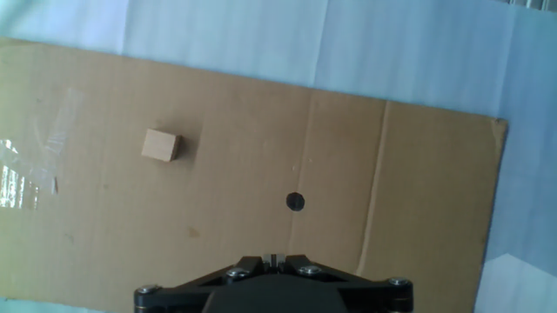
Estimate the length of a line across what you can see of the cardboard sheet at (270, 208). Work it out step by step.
Physical span ≈ 49.5 cm
Endpoints: (55, 175), (484, 241)
Span in pixels = sqrt((484 - 55)^2 + (241 - 175)^2) = 434 px
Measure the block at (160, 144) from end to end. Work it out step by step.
Physical span ≈ 3.4 cm
Endpoints: (144, 141), (177, 149)
Span in pixels = sqrt((177 - 144)^2 + (149 - 141)^2) = 34 px
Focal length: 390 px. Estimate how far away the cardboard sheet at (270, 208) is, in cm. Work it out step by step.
Depth = focal length * physical span / span in pixels = 390 * 49.5 / 434 = 44.5 cm
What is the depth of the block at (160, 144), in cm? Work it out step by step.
Depth = focal length * physical span / span in pixels = 390 * 3.4 / 34 = 39.0 cm
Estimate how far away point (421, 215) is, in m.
0.458
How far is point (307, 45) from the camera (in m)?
0.448
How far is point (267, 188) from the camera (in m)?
0.450
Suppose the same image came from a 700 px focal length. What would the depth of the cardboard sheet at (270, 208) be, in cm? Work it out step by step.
Depth = focal length * physical span / span in pixels = 700 * 49.5 / 434 = 79.8 cm
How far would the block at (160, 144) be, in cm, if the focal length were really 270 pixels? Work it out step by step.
Depth = focal length * physical span / span in pixels = 270 * 3.4 / 34 = 27.0 cm
